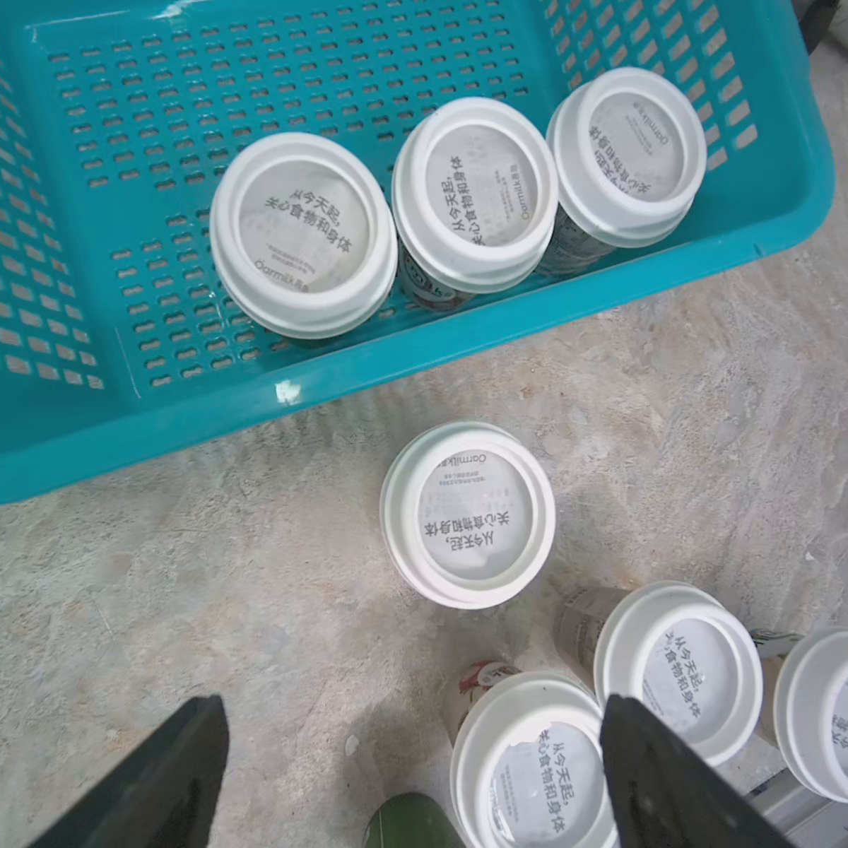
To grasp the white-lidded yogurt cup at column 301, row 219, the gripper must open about 2.6 inches.
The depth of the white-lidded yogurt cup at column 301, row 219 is 7.2 inches.
